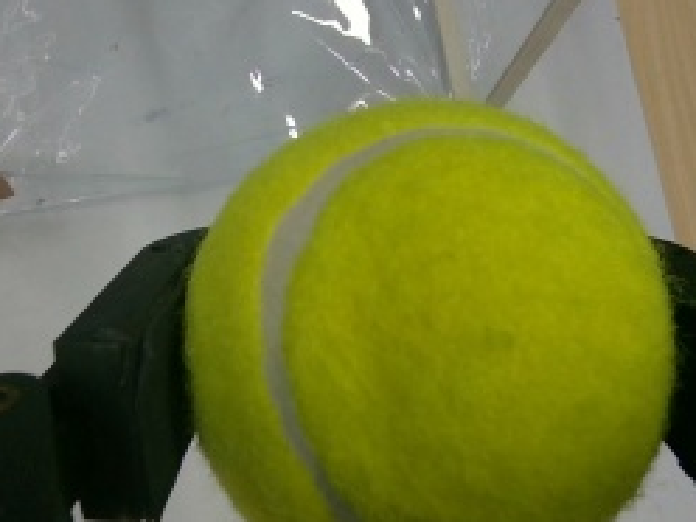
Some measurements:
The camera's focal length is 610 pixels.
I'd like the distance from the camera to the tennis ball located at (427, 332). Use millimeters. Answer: 62 millimeters
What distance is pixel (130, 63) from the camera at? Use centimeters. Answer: 28.6 centimeters
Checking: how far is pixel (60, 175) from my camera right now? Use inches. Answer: 10.7 inches
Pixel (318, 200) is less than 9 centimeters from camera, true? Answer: Yep
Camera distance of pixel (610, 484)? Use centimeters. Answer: 6.4 centimeters
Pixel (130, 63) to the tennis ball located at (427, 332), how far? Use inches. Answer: 10.6 inches
